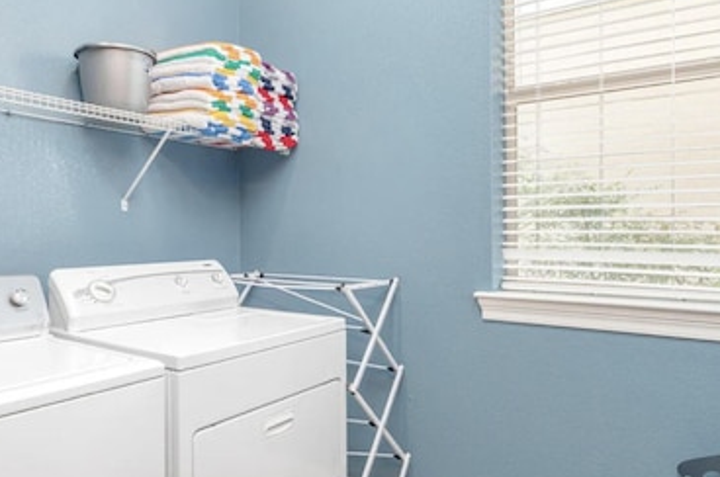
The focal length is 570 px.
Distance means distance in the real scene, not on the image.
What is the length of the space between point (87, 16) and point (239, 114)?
1.99 feet

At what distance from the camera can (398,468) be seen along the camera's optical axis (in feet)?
6.96

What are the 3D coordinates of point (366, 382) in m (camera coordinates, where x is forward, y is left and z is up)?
(2.18, -0.02, -0.54)

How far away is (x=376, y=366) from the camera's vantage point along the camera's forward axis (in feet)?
7.09

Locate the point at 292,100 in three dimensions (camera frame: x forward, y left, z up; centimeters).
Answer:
(229, 28, 56)

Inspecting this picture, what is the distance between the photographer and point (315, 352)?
5.57ft

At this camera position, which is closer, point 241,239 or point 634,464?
point 634,464

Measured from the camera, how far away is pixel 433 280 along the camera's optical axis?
205 cm

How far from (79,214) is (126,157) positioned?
0.28 metres

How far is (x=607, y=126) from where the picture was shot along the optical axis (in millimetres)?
1859

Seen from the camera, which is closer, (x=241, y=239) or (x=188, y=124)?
(x=188, y=124)

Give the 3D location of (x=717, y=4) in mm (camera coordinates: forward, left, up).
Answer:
(1709, -981, 651)

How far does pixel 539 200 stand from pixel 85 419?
4.92 feet

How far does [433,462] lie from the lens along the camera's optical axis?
205 centimetres

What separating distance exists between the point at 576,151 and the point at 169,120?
1322 millimetres

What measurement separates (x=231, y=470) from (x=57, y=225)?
38.6 inches

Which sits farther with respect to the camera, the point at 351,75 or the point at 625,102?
the point at 351,75

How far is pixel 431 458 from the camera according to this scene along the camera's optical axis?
2056 mm

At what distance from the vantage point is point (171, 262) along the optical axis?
2.02 m

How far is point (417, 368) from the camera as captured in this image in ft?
6.82

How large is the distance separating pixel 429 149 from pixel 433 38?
0.39m
